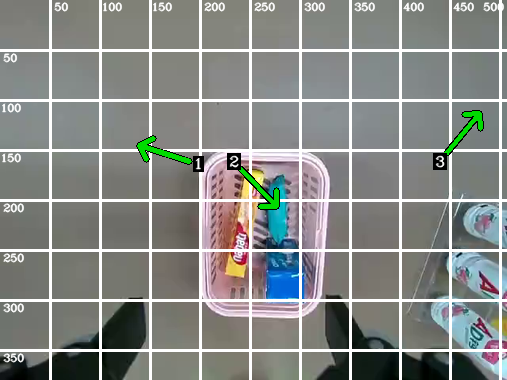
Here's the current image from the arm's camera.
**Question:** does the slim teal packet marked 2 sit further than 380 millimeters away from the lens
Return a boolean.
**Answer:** true

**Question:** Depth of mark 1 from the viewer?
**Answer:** 614 millimeters

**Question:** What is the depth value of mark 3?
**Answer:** 600 millimeters

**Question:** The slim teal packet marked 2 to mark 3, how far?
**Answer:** 441 millimeters

